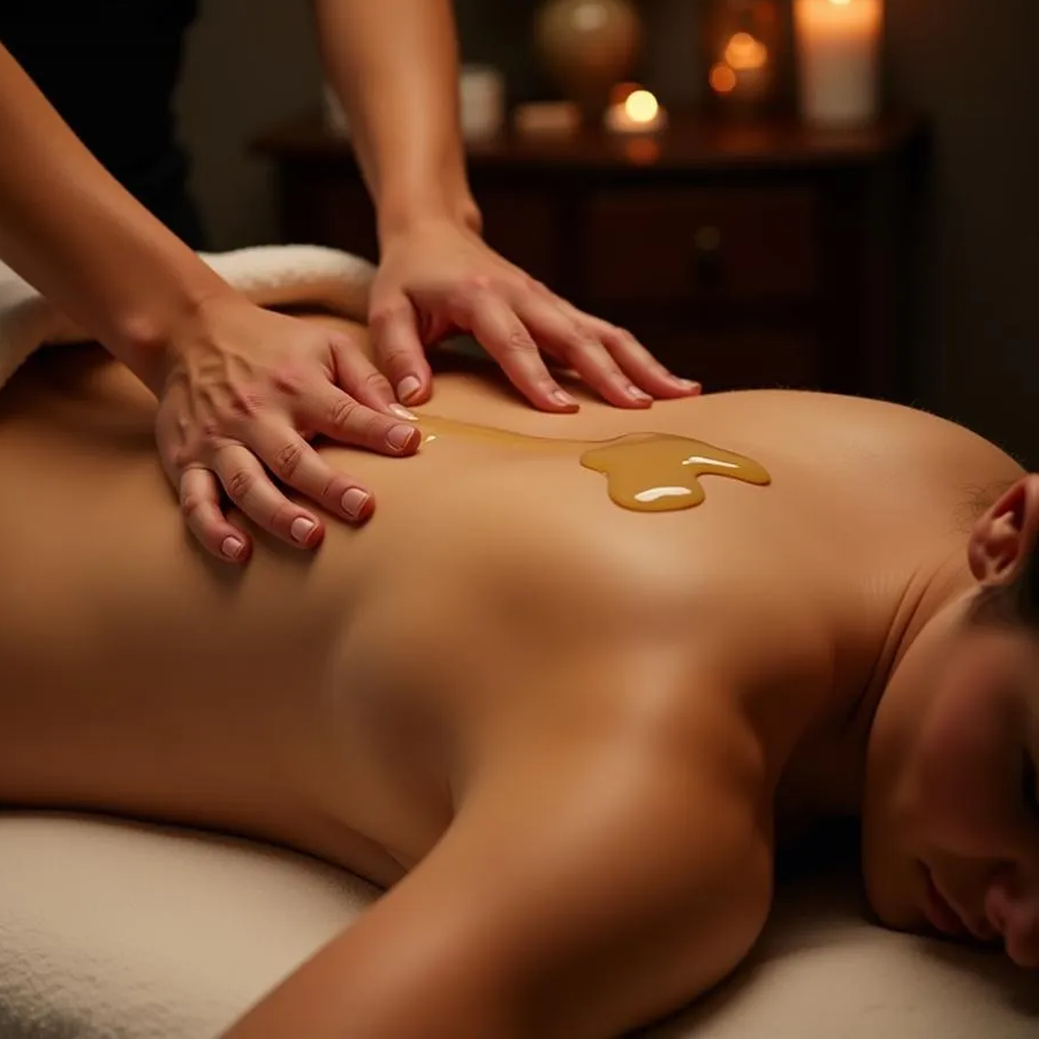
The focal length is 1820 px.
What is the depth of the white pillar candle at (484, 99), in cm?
300.6
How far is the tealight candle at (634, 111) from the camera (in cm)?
297.1
